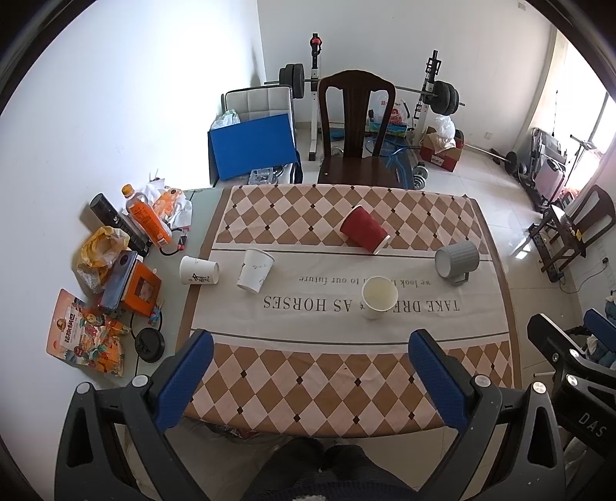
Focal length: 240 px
1. Tell me the coordinates of the orange bottle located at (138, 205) in the camera's frame of reference, where the axes are x right, y up, z backward, in meters.
-0.443, 0.142, -0.482
